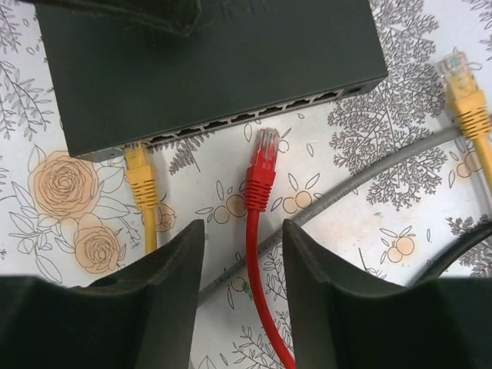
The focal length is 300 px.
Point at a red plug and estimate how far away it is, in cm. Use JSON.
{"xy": [264, 163], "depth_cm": 15.6}
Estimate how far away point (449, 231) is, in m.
0.164
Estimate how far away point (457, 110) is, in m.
0.150
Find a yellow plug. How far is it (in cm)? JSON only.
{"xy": [140, 171], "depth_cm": 15.1}
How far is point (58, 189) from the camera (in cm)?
17.1
